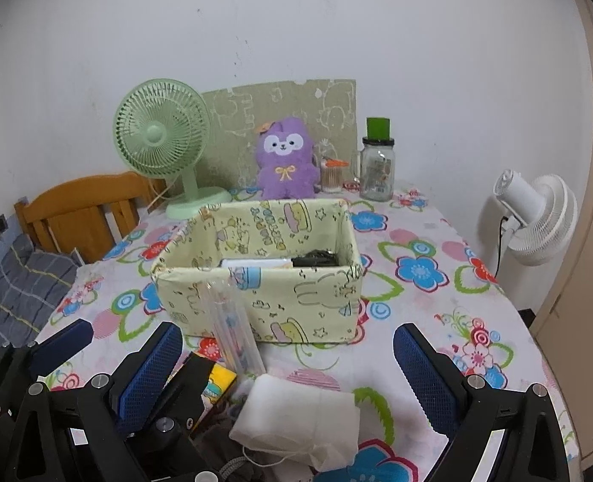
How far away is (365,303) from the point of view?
0.302 meters

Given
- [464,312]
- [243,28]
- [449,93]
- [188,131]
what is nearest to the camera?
[464,312]

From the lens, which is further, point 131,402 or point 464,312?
point 464,312

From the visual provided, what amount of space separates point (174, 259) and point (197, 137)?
0.311 meters

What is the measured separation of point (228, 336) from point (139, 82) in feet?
2.474

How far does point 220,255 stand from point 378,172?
0.372m

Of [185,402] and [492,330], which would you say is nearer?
[185,402]

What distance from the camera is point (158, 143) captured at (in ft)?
1.423

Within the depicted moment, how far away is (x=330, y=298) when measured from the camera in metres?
0.217

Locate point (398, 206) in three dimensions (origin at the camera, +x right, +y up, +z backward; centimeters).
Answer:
(22.3, 7.5, -53.9)

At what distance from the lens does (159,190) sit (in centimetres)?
68.4

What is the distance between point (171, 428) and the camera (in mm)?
61

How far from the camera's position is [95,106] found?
567 millimetres

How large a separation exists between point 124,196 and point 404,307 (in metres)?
0.821

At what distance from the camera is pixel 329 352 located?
9.68 inches

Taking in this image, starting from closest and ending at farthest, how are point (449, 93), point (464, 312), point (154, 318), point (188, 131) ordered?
point (464, 312), point (154, 318), point (188, 131), point (449, 93)

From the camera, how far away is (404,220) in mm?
482

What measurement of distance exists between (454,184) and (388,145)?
325mm

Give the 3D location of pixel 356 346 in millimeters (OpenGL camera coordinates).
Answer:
(62, -107, -249)

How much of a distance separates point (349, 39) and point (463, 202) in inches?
22.57

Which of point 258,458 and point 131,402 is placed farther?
point 258,458

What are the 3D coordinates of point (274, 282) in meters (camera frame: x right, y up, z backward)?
(-0.017, -0.034, -0.211)

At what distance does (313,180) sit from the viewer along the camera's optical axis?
584 millimetres
